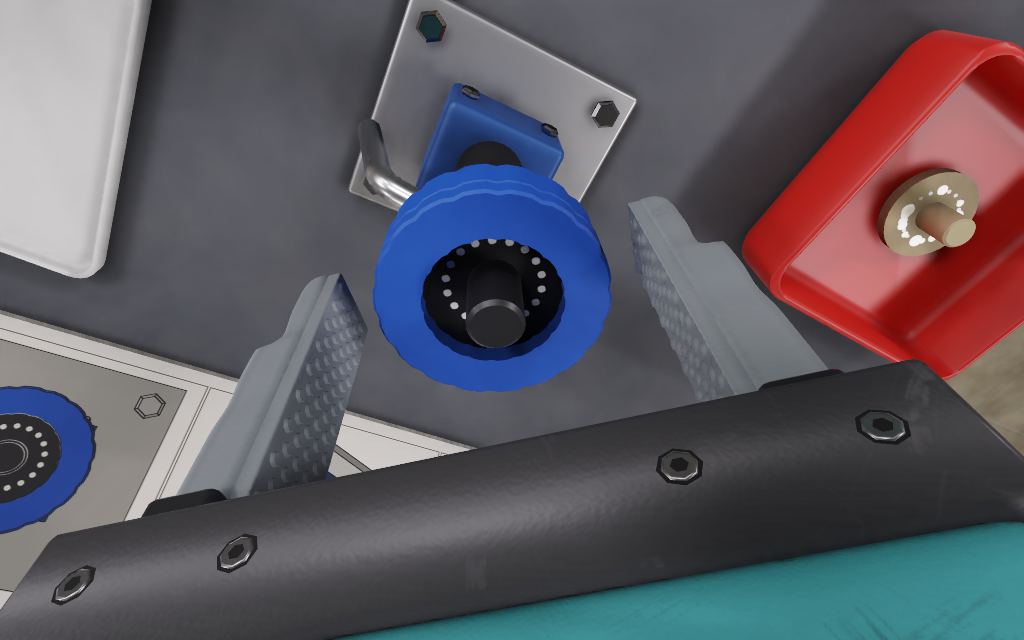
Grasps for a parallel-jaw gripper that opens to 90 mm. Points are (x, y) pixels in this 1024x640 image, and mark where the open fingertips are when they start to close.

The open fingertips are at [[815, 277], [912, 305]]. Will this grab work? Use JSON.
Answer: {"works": false, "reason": "misses"}

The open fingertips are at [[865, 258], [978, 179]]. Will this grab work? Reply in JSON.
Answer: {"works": true}

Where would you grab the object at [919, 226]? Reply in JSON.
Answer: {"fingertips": [[887, 191], [980, 236]]}

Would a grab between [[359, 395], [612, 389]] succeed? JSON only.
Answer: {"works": false, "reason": "misses"}

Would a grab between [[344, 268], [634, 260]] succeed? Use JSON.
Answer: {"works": true}

